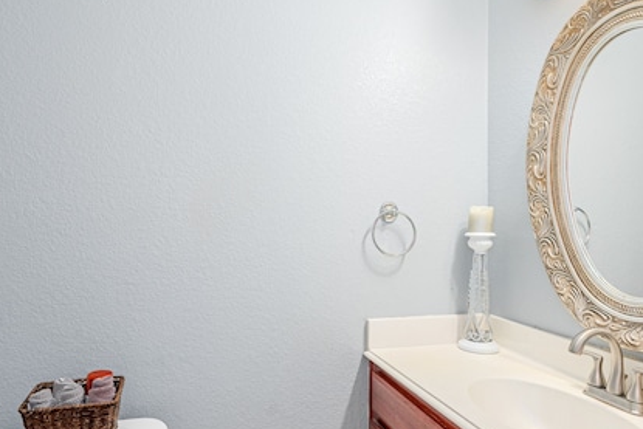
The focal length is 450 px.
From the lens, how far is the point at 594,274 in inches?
49.7

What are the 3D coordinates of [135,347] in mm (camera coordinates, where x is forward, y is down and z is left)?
(1345, 409, 571)

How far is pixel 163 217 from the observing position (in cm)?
138

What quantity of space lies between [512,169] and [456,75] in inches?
15.8

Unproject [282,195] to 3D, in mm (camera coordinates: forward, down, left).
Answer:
(1501, -59, 131)

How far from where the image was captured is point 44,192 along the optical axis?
4.22ft

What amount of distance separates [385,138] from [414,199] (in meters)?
0.24

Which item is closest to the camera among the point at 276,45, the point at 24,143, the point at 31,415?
the point at 31,415

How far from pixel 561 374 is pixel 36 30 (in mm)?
1815

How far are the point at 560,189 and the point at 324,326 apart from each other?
0.84 metres

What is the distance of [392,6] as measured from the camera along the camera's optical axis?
1640 millimetres

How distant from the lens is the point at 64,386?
112 cm

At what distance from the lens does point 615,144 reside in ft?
4.10

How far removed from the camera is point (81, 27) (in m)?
1.34

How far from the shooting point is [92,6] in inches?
53.0

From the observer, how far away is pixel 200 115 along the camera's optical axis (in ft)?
4.69

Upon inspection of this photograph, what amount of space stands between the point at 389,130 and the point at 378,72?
206 millimetres

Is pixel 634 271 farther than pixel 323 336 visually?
No

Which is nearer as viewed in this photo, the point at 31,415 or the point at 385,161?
the point at 31,415

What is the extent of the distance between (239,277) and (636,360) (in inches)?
43.3

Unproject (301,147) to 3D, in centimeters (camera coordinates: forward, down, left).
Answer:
(152, -22, 7)

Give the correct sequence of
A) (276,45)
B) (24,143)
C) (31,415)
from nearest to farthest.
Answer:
(31,415)
(24,143)
(276,45)
